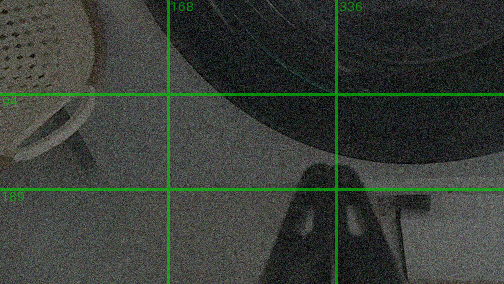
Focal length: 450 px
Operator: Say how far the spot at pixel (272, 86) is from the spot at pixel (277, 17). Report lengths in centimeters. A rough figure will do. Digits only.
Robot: 6
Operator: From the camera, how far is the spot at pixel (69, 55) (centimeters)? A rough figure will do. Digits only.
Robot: 36
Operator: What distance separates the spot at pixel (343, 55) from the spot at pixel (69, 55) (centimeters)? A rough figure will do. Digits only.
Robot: 22
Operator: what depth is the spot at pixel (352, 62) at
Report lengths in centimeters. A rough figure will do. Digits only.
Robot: 40
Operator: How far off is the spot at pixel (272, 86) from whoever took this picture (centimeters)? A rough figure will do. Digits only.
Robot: 41
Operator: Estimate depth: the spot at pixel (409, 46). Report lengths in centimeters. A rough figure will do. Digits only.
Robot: 38
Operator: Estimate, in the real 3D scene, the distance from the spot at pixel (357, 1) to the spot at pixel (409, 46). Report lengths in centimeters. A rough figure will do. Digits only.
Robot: 6
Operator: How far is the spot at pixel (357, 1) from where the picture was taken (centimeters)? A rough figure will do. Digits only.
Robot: 39
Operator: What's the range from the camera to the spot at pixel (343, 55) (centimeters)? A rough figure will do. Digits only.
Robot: 40
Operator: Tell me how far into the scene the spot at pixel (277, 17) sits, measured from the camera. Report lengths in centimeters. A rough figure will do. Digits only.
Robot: 39
